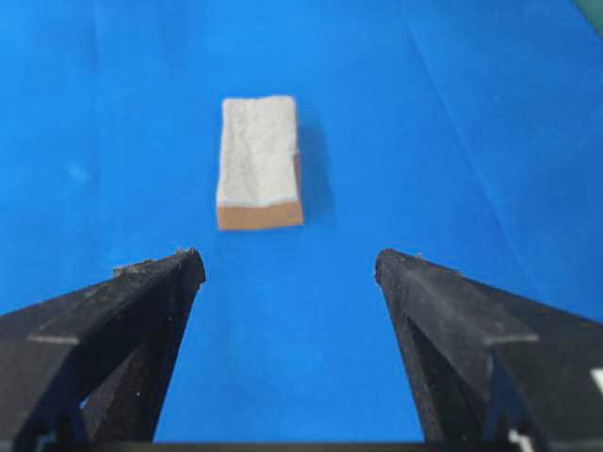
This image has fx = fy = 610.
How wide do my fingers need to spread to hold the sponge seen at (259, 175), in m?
0.06 metres
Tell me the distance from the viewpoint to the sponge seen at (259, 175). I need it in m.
0.43 metres
